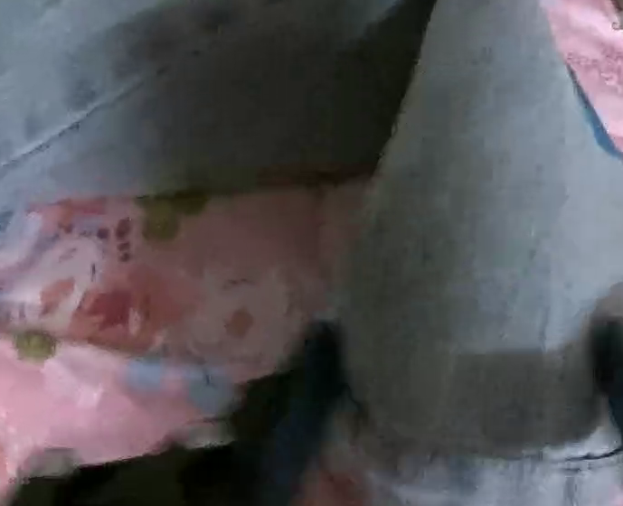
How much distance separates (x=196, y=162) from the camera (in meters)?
0.183

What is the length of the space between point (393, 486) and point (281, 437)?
0.154 ft

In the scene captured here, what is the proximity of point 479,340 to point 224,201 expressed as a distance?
0.106m

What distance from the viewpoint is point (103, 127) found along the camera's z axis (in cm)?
17.8

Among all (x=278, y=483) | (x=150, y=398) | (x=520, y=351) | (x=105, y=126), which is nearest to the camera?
(x=278, y=483)

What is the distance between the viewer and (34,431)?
0.152 metres

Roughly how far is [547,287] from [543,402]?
0.025m

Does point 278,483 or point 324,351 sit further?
point 324,351

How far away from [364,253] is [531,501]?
0.069 m

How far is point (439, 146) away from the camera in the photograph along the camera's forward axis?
0.388 feet

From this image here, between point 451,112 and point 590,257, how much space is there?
0.148ft

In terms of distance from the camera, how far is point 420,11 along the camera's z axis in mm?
152

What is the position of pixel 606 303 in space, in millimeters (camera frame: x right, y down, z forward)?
(64, 12, 109)

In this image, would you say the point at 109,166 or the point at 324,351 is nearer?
the point at 324,351

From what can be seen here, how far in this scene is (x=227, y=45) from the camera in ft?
0.537

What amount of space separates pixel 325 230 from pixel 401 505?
0.091 metres

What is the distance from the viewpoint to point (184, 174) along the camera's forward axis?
0.185 metres

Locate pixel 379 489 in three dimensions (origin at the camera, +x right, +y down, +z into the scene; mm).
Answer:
(13, 57, 125)

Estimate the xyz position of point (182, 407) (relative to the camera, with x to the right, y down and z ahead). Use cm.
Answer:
(-3.9, 4.4, 15.5)

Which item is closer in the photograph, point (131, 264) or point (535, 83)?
point (535, 83)

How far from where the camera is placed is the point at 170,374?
0.160 meters

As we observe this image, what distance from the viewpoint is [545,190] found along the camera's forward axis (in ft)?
0.362

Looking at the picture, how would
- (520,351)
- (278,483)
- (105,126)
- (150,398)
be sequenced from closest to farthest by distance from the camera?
(278,483), (520,351), (150,398), (105,126)
